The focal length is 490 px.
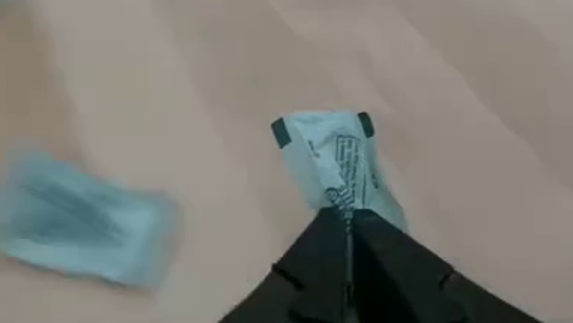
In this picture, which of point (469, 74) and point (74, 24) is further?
point (74, 24)

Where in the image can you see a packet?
[330, 158]

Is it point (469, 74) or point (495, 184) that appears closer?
point (495, 184)

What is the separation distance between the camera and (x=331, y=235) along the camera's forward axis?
90 millimetres

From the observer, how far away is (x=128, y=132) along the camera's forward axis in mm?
184

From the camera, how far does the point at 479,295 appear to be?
0.220 feet

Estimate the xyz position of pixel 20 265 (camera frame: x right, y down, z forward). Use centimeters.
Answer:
(-8.5, 3.3, 15.7)

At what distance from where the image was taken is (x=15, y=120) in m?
0.189

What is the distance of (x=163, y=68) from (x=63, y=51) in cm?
4.6

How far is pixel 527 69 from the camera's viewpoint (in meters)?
0.197

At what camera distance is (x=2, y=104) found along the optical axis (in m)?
0.193

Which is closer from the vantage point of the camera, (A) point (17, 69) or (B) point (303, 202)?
(B) point (303, 202)

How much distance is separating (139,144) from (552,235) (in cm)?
14.7

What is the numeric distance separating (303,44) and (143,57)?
68 millimetres

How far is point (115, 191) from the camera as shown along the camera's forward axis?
170 mm

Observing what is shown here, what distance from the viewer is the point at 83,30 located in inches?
8.47

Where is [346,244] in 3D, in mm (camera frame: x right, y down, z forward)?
(11, 15, 87)

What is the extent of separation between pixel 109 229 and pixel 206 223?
3.2 centimetres
